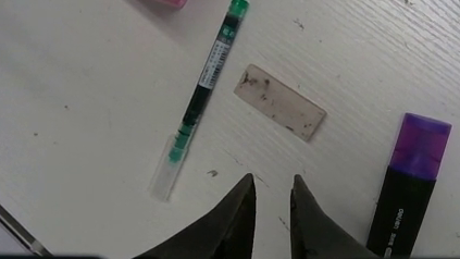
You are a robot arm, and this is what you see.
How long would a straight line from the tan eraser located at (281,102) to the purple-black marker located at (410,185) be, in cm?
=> 8.8 cm
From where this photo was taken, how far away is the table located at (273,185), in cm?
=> 27.1 cm
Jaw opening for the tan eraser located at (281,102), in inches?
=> 0.8 in
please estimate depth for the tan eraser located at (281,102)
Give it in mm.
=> 253 mm
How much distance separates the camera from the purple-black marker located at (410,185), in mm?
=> 236 mm
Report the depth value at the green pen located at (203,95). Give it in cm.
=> 26.8 cm
